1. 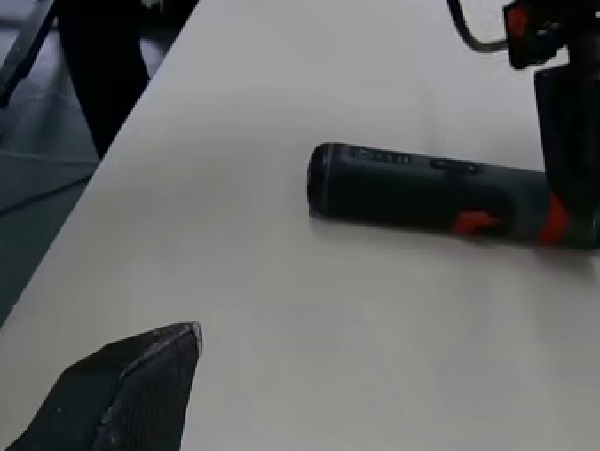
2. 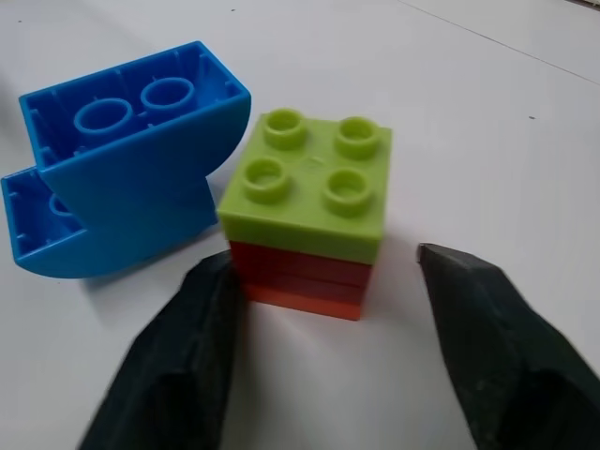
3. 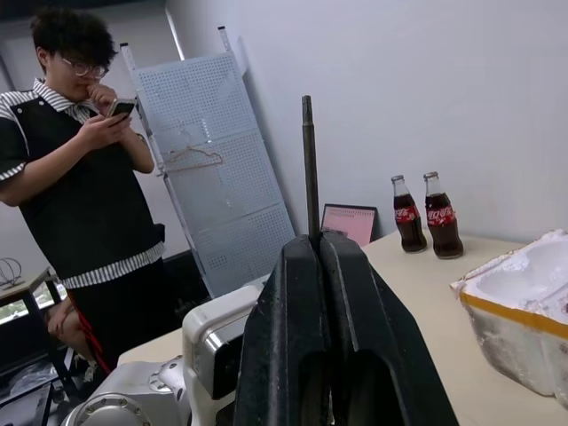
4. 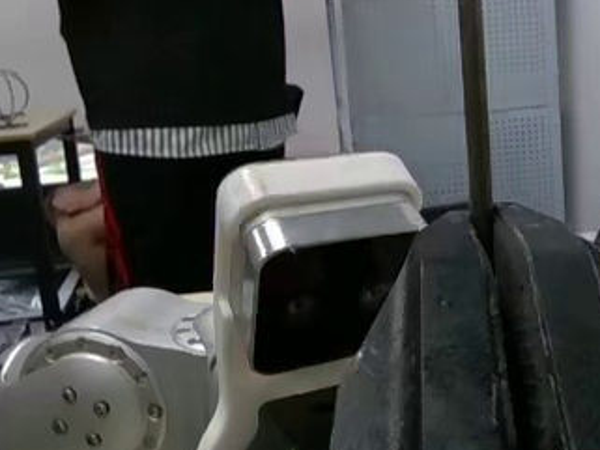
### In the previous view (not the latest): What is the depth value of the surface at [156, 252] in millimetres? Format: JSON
{"value_mm": 1140}

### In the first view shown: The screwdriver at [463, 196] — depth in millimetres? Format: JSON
{"value_mm": 339}

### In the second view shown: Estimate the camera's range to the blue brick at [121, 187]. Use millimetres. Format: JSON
{"value_mm": 84}

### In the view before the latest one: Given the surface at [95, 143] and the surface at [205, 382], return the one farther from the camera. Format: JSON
{"value": "surface at [95, 143]"}

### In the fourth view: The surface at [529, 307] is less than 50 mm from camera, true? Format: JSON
{"value": false}

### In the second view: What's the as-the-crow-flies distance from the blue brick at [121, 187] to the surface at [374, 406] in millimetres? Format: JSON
{"value_mm": 77}

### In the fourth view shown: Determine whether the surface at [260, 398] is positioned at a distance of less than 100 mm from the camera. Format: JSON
{"value": false}

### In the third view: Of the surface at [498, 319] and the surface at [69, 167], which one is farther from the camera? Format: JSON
{"value": "surface at [69, 167]"}

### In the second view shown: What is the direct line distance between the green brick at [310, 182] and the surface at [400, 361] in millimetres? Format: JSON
{"value_mm": 50}

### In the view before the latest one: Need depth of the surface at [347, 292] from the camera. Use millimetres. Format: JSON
{"value_mm": 68}

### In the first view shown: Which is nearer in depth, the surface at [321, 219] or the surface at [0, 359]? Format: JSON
{"value": "surface at [0, 359]"}

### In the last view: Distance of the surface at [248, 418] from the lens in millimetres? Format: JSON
{"value_mm": 175}

